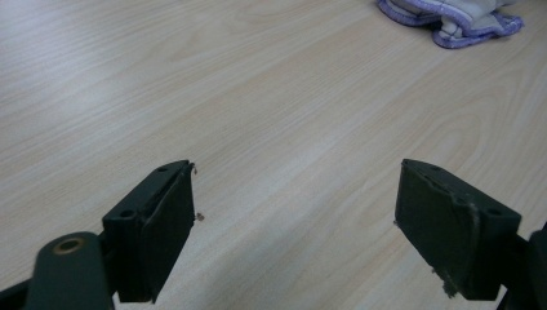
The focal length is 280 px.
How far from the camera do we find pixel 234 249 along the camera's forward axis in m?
0.135

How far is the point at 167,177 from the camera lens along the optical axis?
0.274 feet

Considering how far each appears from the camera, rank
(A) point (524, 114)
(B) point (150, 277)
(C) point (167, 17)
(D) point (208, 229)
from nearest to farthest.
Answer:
(B) point (150, 277) → (D) point (208, 229) → (A) point (524, 114) → (C) point (167, 17)

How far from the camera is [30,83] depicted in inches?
7.43

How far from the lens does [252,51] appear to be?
0.739ft

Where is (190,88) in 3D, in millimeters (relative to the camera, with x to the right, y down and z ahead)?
(-58, -47, 196)

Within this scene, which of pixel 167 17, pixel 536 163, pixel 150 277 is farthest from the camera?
pixel 167 17

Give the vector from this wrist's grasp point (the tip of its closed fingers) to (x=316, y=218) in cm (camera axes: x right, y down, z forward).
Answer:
(1.3, 2.6, 3.4)

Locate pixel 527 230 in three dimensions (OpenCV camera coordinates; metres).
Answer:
(0.137, 0.041, 0.150)

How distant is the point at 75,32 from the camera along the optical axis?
22.4 centimetres

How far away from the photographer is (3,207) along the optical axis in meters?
0.139

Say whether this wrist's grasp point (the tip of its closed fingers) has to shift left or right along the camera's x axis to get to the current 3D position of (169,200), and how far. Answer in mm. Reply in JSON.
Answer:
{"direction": "left", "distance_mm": 38}

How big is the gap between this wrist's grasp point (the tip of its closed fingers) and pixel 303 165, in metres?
0.053

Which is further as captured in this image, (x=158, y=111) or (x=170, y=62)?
(x=170, y=62)

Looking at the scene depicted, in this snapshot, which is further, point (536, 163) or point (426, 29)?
point (426, 29)

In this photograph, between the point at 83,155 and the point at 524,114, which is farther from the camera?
the point at 524,114

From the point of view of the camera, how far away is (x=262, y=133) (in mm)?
177

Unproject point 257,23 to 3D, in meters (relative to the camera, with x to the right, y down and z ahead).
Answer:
(-0.014, -0.117, 0.248)

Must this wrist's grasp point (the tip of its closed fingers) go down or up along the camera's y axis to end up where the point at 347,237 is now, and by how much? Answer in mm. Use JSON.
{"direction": "down", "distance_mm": 34}

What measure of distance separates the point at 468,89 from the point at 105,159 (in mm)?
260

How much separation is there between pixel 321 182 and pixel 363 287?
5.7 centimetres

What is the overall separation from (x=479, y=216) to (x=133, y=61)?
227mm

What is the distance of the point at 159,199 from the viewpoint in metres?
0.074

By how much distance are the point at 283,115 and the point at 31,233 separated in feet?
0.486

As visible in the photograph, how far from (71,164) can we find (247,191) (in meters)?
0.099

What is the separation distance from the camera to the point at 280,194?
0.154 meters

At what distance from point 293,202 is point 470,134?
0.441 feet
